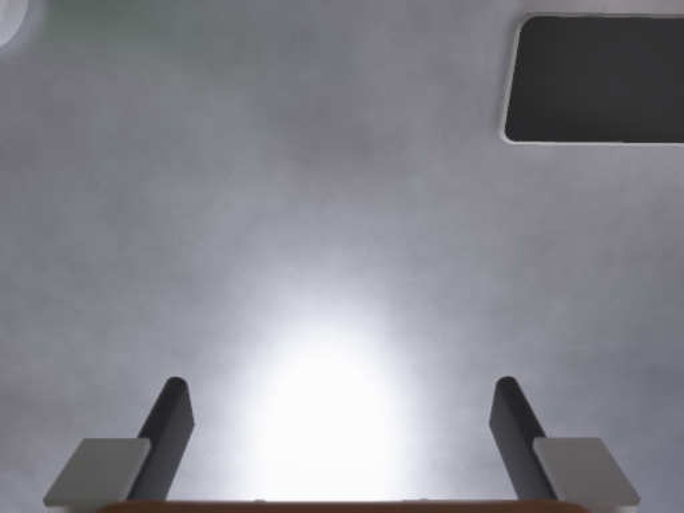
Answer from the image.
The phone at (595, 80) and the surface at (615, 60) sit about 0.5 inches from each other.
The straight-line distance between the surface at (354, 349) and the surface at (88, 305) is 7.7 inches.
In the real scene, the surface at (246, 380) and the surface at (481, 490) are separated by 9.5 inches, point to point.
The distance from the surface at (392, 400) to the surface at (470, 122) is 8.7 inches.
Checking the surface at (88, 305) against the phone at (595, 80), the one with less depth is the phone at (595, 80).
